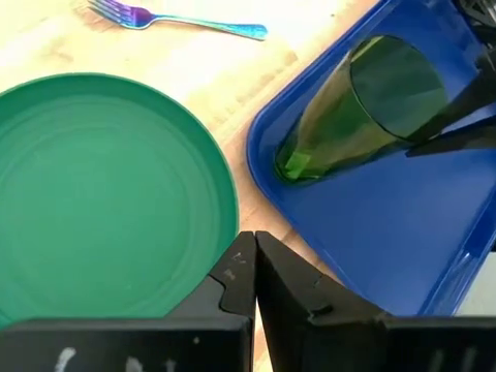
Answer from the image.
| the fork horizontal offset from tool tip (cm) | left 10.7 |
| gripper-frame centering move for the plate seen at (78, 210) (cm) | left 14.5, down 6.8 |
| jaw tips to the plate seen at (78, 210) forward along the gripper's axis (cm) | 18.4 |
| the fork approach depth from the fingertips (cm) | 29.2 |
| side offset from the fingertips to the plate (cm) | left 14.5 |
